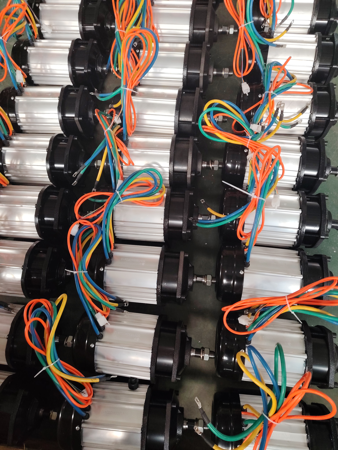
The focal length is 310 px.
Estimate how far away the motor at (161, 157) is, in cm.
86.1
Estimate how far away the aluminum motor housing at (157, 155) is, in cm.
86.1
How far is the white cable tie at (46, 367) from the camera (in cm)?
63.0
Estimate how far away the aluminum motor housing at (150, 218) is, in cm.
82.3
